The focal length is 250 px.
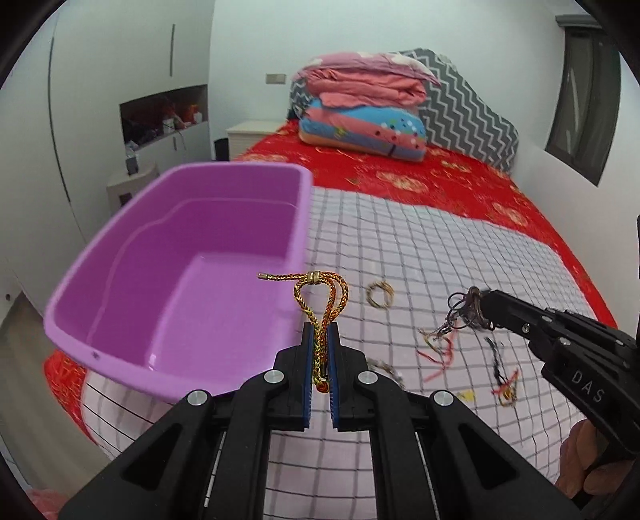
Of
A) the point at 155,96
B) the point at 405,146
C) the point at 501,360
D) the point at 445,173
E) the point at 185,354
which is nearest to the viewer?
the point at 185,354

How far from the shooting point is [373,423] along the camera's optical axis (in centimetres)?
6.5

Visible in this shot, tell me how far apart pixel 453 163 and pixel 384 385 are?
164.1cm

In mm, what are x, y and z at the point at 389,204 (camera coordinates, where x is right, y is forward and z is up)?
(209, 711, 191)

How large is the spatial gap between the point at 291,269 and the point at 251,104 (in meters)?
2.172

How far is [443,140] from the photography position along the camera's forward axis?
1481 millimetres

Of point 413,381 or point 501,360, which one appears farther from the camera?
point 501,360

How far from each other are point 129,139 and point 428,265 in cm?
195.1

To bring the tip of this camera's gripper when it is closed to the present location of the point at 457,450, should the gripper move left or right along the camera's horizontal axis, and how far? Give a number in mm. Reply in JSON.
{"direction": "right", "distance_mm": 36}

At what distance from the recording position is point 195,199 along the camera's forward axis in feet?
1.276

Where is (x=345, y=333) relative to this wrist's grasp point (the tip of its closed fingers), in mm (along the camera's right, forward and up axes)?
(38, 235, -66)

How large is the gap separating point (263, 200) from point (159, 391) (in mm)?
346

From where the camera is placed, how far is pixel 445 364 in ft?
1.115

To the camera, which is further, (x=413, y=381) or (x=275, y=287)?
(x=275, y=287)

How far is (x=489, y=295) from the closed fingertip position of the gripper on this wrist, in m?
0.110

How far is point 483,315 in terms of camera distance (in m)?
0.135

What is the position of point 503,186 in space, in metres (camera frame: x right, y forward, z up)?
(1.219, 1.231, 0.541)

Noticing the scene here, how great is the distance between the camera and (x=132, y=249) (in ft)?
0.868

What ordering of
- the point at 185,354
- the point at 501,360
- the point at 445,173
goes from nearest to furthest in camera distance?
the point at 185,354
the point at 501,360
the point at 445,173

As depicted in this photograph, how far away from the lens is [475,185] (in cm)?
108.0

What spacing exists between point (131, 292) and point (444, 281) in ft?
1.876

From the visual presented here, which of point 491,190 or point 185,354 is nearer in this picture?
point 185,354

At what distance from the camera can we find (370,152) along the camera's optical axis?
1096 mm

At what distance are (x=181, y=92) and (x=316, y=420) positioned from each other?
259.8 cm

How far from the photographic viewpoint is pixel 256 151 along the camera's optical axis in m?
1.005

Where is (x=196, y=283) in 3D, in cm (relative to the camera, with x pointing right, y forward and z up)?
(-22.5, 40.4, -2.8)

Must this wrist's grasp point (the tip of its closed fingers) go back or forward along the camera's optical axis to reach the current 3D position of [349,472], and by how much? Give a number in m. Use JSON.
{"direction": "forward", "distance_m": 0.085}
